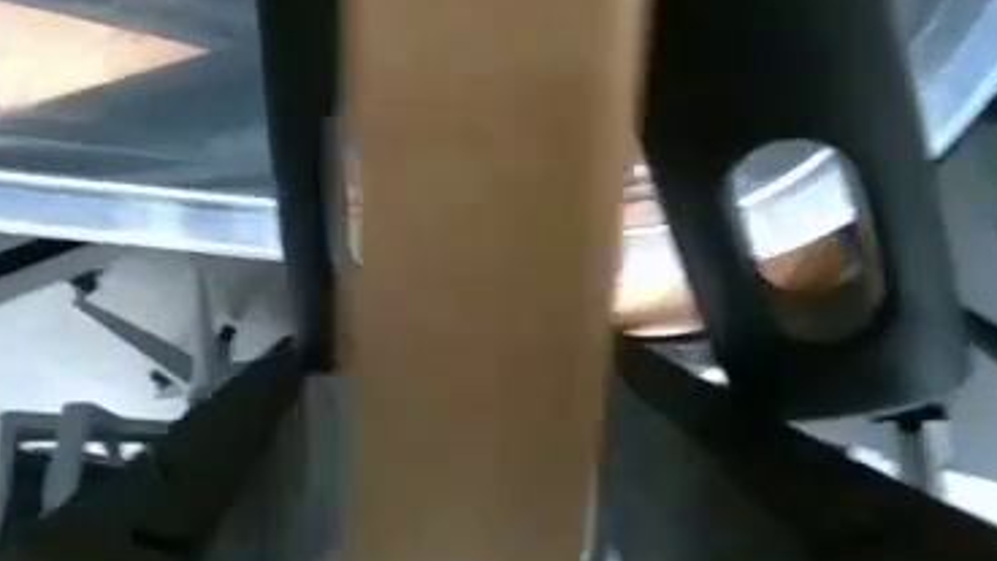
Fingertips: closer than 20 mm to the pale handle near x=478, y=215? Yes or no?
No
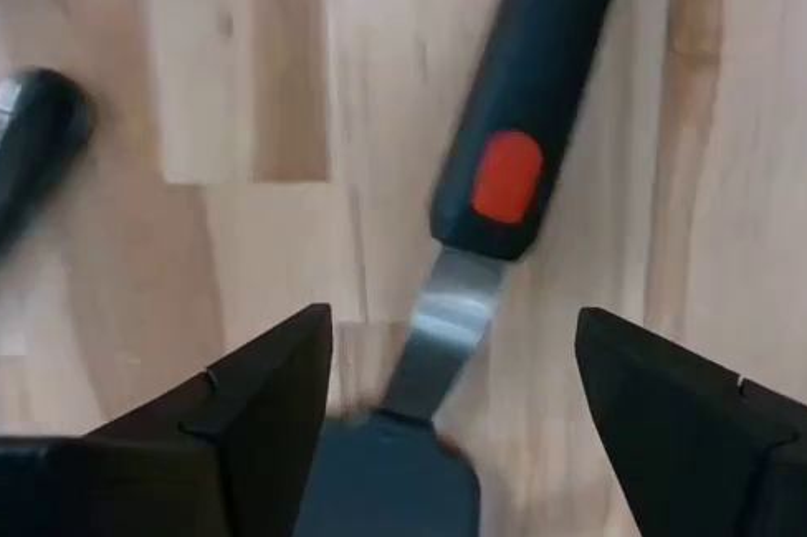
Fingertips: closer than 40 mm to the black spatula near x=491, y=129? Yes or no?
No
